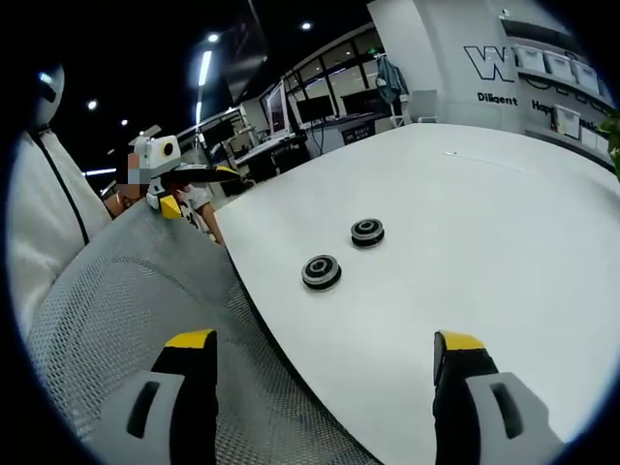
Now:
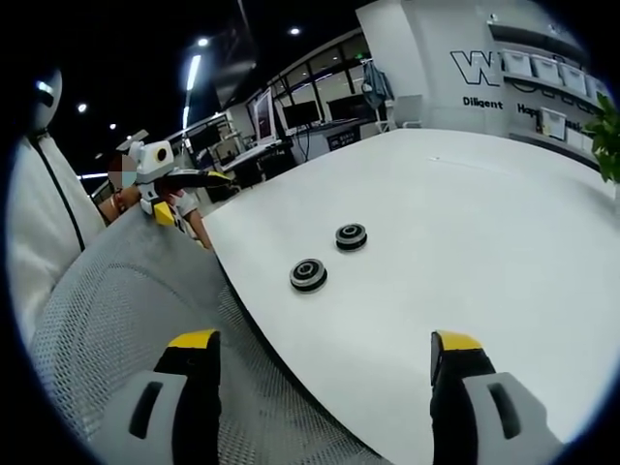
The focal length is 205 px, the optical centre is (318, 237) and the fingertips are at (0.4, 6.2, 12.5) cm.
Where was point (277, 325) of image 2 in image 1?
[287, 324]
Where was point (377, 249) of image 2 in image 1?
[393, 246]
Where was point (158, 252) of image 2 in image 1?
[166, 246]
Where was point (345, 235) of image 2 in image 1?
[361, 231]
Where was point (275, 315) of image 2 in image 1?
[285, 313]
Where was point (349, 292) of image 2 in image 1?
[363, 289]
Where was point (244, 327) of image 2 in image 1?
[253, 325]
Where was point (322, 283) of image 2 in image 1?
[336, 281]
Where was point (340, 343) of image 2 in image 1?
[352, 344]
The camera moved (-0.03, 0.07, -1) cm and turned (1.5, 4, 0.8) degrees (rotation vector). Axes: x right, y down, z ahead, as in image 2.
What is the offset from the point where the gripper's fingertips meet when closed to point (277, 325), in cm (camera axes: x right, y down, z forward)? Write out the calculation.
Same point in image 1: (287, 324)
Lens distortion: small
Without the rotation = (287, 324) rotated by (-1.5, -4, -0.8) degrees = (273, 332)
Parallax in y = 332 - 325 = 7 px, too small to triangulate
Estimated depth: about 20.2 cm
Right of the camera: about -4.4 cm
Down from the camera: about 9.5 cm
From the fingertips = (right, down, depth) - fingertips = (-4.4, 9.5, 20.2) - (0.4, 6.2, 12.5) = (-4.8, 3.3, 7.7) cm
Between the fingers? no
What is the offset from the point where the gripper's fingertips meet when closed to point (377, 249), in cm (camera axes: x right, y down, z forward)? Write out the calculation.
Same point in image 1: (393, 246)
Lens distortion: small
Without the rotation = (393, 246) rotated by (-1.5, -4, -0.8) degrees = (377, 250)
Parallax in y = 250 - 249 = 1 px, too small to triangulate
Estimated depth: about 26.0 cm
Right of the camera = (x - centre x) * depth / focal length = (377 - 318) * 26.0 / 205 = 7.5 cm
Down from the camera = (y - centre y) * depth / focal length = (249 - 237) * 26.0 / 205 = 1.5 cm
From the fingertips = (right, down, depth) - fingertips = (7.5, 1.5, 26.0) - (0.4, 6.2, 12.5) = (7.1, -4.7, 13.5) cm
Between the fingers? no
